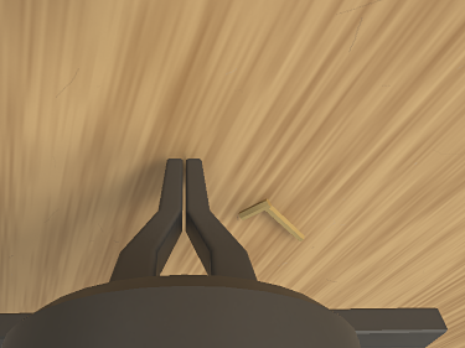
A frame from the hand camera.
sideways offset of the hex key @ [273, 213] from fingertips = Right by 4 centimetres
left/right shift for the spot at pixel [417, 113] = Right by 8 centimetres
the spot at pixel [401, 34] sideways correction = Right by 6 centimetres
